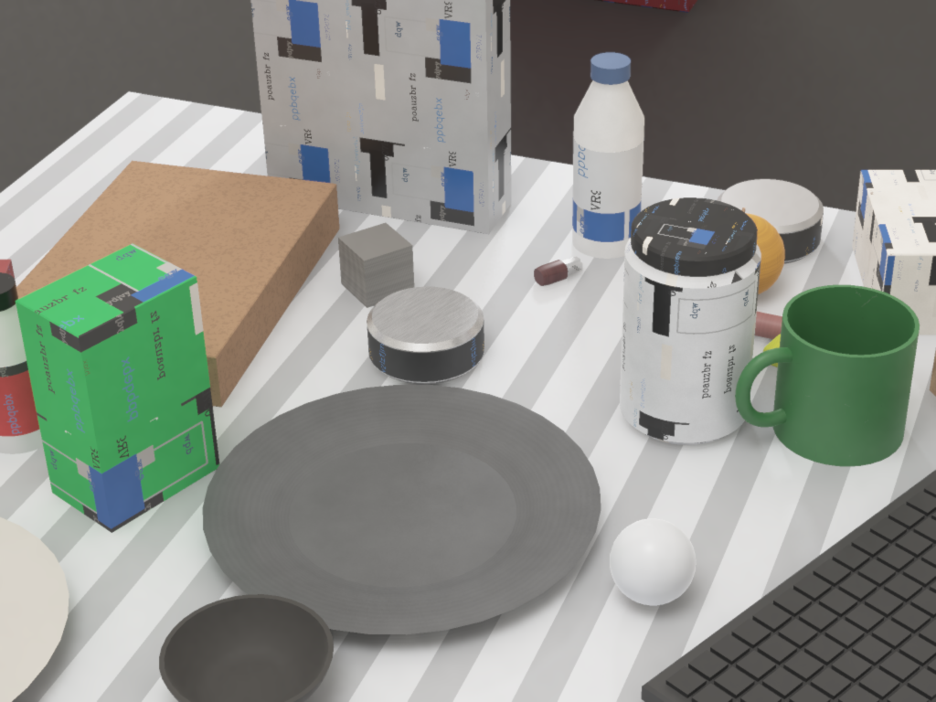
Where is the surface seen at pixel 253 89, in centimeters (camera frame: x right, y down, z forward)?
(-38.3, -46.8, 315.2)

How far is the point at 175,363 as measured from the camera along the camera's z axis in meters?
1.120

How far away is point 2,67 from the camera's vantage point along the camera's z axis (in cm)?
325.2

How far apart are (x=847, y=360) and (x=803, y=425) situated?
0.064 metres

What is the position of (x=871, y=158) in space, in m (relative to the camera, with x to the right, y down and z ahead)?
(0.660, -0.315, 2.885)

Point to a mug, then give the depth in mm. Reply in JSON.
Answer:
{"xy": [838, 388], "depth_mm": 1143}

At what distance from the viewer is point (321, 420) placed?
1.211 m

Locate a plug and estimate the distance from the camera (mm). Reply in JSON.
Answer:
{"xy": [557, 271], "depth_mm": 1369}

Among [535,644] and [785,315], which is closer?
[535,644]

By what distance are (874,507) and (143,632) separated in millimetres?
469

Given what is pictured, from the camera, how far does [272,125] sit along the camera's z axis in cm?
146.0

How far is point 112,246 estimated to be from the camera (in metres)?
1.353

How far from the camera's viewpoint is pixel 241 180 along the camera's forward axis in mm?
1437

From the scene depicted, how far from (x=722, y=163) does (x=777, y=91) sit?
292 mm

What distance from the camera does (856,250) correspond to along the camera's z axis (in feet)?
4.566

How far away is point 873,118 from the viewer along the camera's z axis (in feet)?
9.863

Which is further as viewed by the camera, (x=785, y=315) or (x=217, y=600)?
(x=785, y=315)

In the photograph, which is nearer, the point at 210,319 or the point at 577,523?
the point at 577,523

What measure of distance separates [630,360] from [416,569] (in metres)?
0.212
